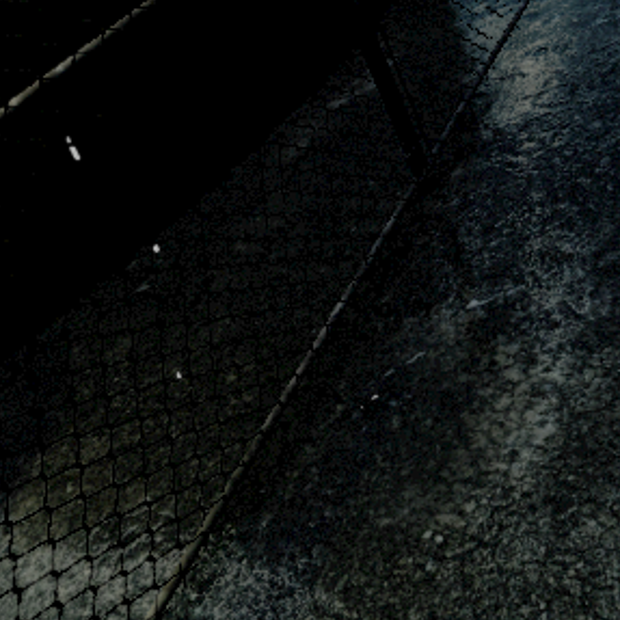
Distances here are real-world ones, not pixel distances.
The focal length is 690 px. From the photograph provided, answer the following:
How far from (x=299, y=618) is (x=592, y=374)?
1220 millimetres

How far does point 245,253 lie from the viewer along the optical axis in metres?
4.10

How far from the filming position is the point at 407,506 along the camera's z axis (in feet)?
7.19

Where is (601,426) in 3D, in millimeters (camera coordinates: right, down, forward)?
(902, 362, 2075)

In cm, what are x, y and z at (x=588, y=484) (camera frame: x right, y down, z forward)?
(81, 51, 195)

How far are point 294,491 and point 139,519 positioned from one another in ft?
2.29

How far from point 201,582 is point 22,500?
1.29 meters

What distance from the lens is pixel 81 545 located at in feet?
9.17

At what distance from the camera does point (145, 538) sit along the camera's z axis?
2.65 metres

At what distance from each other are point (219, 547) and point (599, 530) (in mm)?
1284

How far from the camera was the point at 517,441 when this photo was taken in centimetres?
218

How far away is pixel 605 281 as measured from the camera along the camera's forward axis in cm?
254

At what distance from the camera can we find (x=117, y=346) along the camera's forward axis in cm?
394

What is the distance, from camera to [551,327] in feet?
8.17

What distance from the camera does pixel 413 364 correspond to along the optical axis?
8.83 ft

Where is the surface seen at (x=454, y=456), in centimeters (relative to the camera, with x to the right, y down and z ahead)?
(48, 49, 225)

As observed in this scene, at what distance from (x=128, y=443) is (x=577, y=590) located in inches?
82.3

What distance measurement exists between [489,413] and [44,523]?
1.96m
